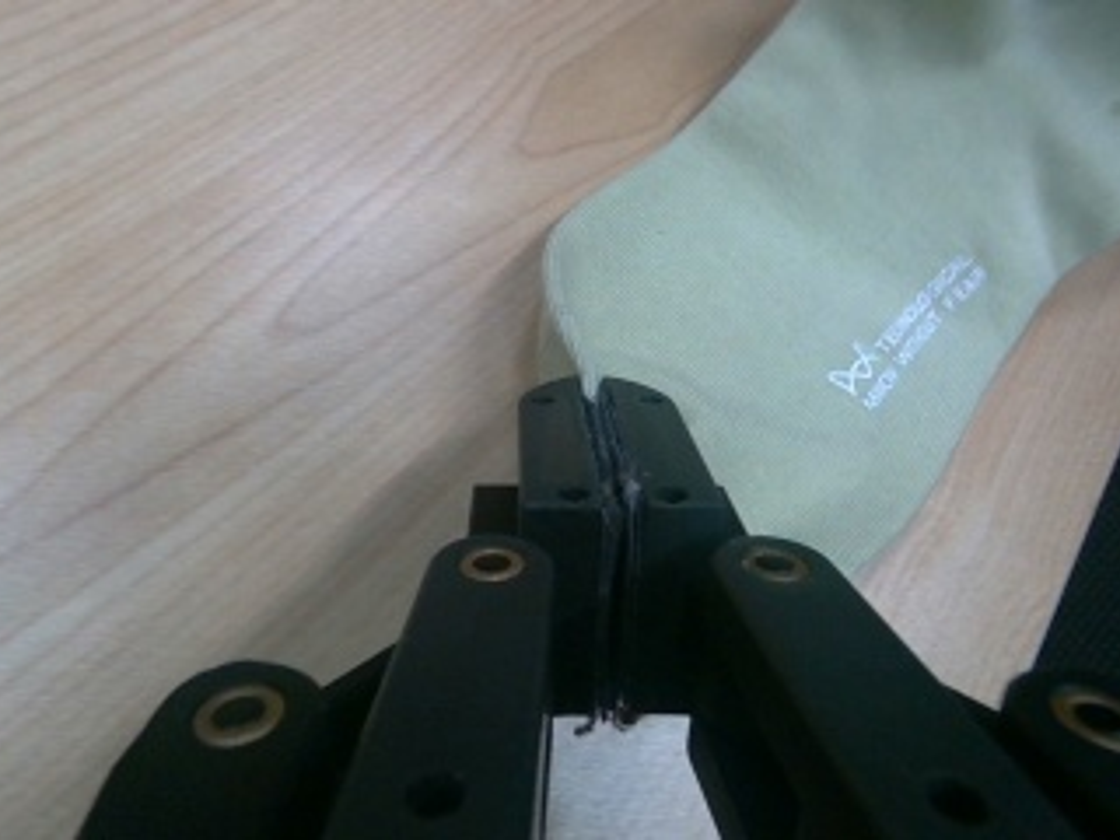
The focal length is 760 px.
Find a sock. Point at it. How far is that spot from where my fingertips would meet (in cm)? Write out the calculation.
Where the fingertips would meet: at (583, 471), depth ≈ 11.4 cm
Sock: at (803, 274), depth ≈ 13.9 cm
Forward = object depth - fingertip depth = 13.9 - 11.4 = 2.5 cm
Right of the fingertips ≈ 4.2 cm
Down from the fingertips ≈ -3.4 cm
Total distance = √(forward² + right² + down²) = √(2.5² + 4.2² + (-3.4)²) = 6.0 cm
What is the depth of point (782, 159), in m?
0.15
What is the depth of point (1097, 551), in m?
0.17
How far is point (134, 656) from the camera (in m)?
0.09
